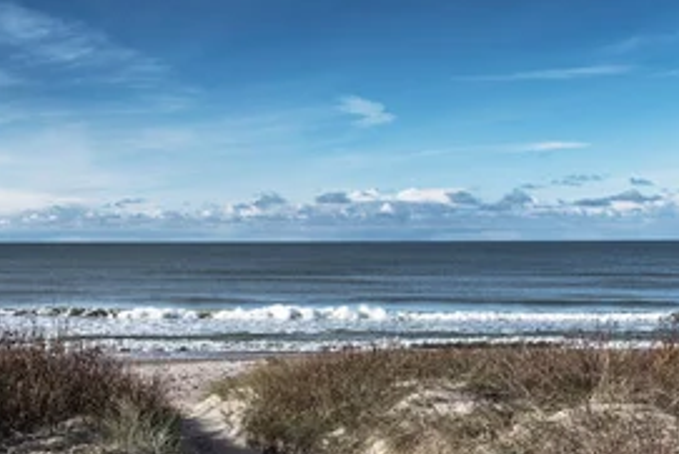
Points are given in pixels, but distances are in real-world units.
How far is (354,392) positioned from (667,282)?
171ft

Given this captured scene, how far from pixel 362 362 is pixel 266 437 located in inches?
119

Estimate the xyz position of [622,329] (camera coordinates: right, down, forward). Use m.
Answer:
(10.62, 4.01, 31.80)

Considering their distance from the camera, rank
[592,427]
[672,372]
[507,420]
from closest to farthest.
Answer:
[592,427] < [507,420] < [672,372]

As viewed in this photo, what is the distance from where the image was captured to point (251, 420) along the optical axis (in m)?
11.1

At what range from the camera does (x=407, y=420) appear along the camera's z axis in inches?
358

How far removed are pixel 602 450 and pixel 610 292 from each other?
4662cm

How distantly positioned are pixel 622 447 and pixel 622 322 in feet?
98.8

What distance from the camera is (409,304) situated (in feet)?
142

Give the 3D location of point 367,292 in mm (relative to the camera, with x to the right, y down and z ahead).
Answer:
(1574, 4089, 49630)

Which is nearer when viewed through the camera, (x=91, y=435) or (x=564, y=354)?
(x=91, y=435)

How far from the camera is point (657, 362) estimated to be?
458 inches

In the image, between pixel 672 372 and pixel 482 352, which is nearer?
pixel 672 372

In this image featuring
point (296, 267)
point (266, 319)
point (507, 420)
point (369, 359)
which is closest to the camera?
point (507, 420)

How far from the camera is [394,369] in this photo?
1227 centimetres

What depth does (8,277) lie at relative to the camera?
201 ft

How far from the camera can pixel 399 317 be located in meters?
36.2

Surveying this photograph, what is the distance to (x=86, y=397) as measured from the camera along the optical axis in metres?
10.1

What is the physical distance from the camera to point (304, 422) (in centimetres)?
1036

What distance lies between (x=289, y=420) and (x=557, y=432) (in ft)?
14.8

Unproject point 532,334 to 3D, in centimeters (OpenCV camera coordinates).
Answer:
(643, 373, 2800)

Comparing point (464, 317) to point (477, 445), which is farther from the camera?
point (464, 317)

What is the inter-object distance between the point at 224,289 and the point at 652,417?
45.5m
